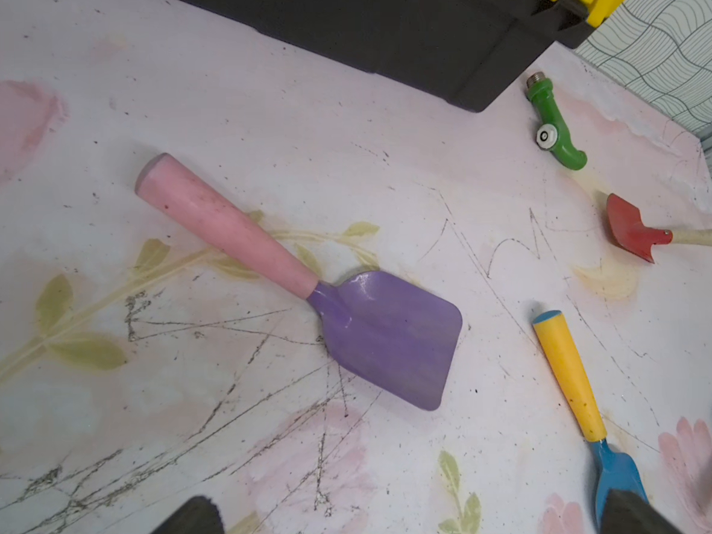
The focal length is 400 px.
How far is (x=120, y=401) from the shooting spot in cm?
20.7

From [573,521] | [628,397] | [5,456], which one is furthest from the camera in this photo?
[628,397]

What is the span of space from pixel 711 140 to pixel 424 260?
73.0cm

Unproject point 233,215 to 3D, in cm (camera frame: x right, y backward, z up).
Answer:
(-6.3, -23.1, 2.5)

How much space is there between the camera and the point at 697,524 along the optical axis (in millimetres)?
331

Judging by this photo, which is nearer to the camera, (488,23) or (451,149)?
(488,23)

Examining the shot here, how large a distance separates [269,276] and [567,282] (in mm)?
282

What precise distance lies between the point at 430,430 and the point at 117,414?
17.3 centimetres

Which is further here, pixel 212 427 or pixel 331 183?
pixel 331 183

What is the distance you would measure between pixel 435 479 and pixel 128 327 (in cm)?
19.3

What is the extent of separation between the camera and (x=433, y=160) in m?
0.348

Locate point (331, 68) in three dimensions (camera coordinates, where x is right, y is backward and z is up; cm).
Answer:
(-1.6, -33.6, 14.7)

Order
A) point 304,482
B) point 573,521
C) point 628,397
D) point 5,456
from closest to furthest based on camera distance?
point 5,456, point 304,482, point 573,521, point 628,397

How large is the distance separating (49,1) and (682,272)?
643 mm

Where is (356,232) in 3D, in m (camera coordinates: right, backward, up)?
(0.003, -0.292, 0.022)

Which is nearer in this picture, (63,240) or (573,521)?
(63,240)

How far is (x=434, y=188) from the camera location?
33.8 cm

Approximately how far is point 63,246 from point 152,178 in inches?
2.15

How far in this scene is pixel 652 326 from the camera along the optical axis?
1.320 feet

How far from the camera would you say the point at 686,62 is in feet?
1.859

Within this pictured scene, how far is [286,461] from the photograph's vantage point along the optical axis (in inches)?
8.78

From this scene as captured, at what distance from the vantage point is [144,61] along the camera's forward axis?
27.4 centimetres

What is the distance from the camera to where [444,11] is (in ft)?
0.945
